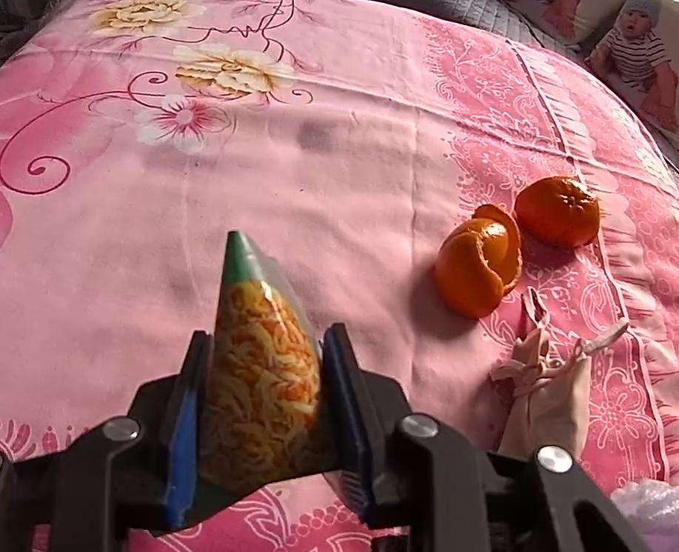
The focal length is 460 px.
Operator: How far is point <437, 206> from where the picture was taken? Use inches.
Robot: 11.6in
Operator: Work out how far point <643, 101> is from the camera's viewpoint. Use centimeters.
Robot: 92.0cm
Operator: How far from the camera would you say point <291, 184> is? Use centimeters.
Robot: 27.3cm
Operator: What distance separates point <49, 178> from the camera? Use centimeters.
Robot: 22.9cm
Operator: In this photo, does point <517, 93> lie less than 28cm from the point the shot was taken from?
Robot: No
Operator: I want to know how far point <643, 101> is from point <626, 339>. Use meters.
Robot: 1.013m
